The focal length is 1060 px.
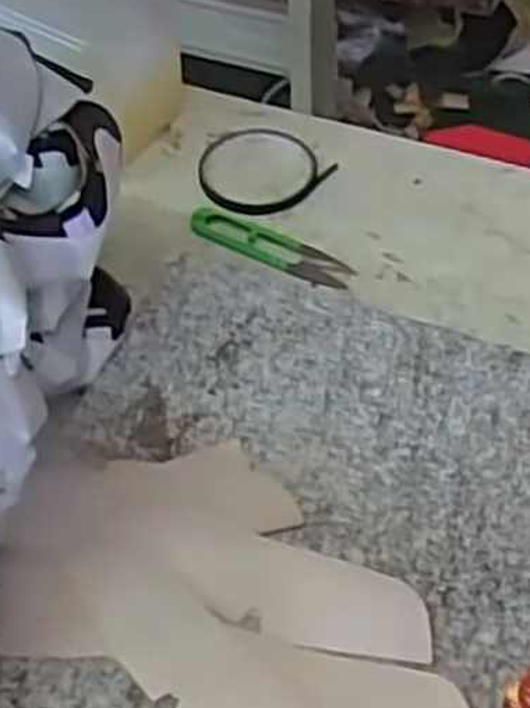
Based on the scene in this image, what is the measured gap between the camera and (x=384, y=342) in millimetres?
636

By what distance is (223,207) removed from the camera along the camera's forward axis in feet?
2.45

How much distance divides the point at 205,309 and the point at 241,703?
0.25 metres

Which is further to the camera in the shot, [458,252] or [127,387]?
[458,252]

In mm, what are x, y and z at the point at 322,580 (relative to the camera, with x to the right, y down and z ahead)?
(29, 115, 534)

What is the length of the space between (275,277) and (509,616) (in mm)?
272

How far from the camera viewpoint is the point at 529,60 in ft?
6.46

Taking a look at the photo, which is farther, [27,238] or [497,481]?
[497,481]

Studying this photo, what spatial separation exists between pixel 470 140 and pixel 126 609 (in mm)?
818

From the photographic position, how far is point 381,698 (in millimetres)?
494

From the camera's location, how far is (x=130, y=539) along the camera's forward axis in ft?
1.80

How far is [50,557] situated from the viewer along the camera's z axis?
54.6 centimetres

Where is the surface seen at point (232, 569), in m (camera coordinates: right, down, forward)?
(-0.016, 0.109, 0.538)

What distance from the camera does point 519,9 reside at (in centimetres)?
191.5

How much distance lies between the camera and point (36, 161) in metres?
0.52

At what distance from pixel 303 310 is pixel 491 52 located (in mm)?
1448

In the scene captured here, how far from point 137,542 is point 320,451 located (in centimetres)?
11.3

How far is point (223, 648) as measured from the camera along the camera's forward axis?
1.687ft

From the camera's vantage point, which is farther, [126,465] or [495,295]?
[495,295]

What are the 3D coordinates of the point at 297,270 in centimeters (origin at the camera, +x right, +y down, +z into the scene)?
(2.2, -5.6, 71.0)

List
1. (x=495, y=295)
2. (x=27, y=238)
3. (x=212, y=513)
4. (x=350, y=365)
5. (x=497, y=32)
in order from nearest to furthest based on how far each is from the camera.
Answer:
(x=27, y=238) → (x=212, y=513) → (x=350, y=365) → (x=495, y=295) → (x=497, y=32)

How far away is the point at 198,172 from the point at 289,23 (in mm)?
1116

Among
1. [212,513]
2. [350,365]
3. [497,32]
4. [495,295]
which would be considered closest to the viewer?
[212,513]
